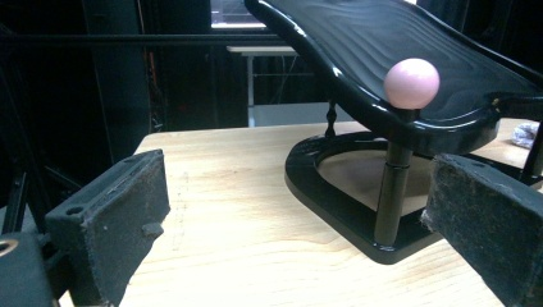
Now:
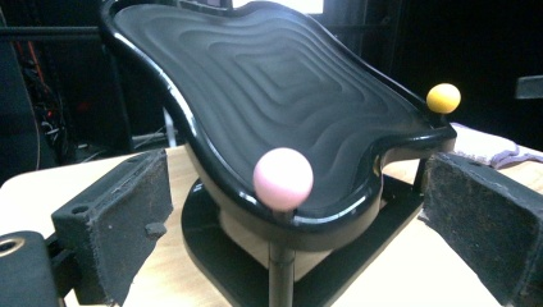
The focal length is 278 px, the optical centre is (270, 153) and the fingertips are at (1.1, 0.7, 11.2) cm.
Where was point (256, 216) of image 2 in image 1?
[384, 120]
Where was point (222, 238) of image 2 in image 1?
[324, 184]
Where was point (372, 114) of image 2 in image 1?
[482, 80]
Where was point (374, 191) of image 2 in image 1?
[487, 118]
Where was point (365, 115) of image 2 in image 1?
[475, 80]
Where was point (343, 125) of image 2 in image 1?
[453, 83]
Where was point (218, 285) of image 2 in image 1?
[322, 214]
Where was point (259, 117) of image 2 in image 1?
[375, 67]
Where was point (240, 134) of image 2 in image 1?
[361, 75]
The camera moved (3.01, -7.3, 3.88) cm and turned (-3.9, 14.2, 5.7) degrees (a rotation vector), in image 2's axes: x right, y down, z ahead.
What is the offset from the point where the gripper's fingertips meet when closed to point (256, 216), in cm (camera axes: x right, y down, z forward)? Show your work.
Same point in image 1: (384, 120)
Lens distortion: small
With the camera's turn undone = (384, 120) rotated by (3.9, -14.2, -5.7) degrees = (306, 96)
Parallax in y = 96 - 216 = -120 px
Pixels from centre = 96 - 153 = -57 px
Depth = (focal length · move down - pixels from centre · move ahead) / parallax = (278 · (-7.3) - (-57) · 3.88) / (-120) = (-2029.4 - (-221.16)) / (-120) = -1808.24 / (-120) = 15.1 cm
Right of the camera = (x - centre x) · depth / focal length = (256 - 270) · 15.1 / 278 = -0.8 cm
Down from the camera = (y - centre y) · depth / focal length = (216 - 153) · 15.1 / 278 = 3.4 cm
From the fingertips = (right, down, depth) - fingertips = (-0.8, 3.4, 15.1) - (1.1, 0.7, 11.2) = (-1.9, 2.7, 3.9) cm
Would closing now pinch that exact spot? no
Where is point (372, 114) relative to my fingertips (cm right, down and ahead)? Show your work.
Same point in image 1: (482, 80)
Lens distortion: small
With the camera's turn undone = (482, 80) rotated by (3.9, -14.2, -5.7) degrees = (384, 55)
Parallax in y = 55 - 114 = -59 px
Pixels from centre = 55 - 153 = -98 px
Depth = (focal length · move down - pixels from centre · move ahead) / parallax = (278 · (-7.3) - (-98) · 3.88) / (-59) = (-2029.4 - (-380.24)) / (-59) = -1649.16 / (-59) = 28.0 cm
Right of the camera = (x - centre x) · depth / focal length = (372 - 270) · 28.0 / 278 = 10.3 cm
Down from the camera = (y - centre y) · depth / focal length = (114 - 153) · 28.0 / 278 = -3.9 cm
From the fingertips = (right, down, depth) - fingertips = (10.3, -3.9, 28.0) - (1.1, 0.7, 11.2) = (9.2, -4.6, 16.8) cm
Would closing now pinch that exact spot? no
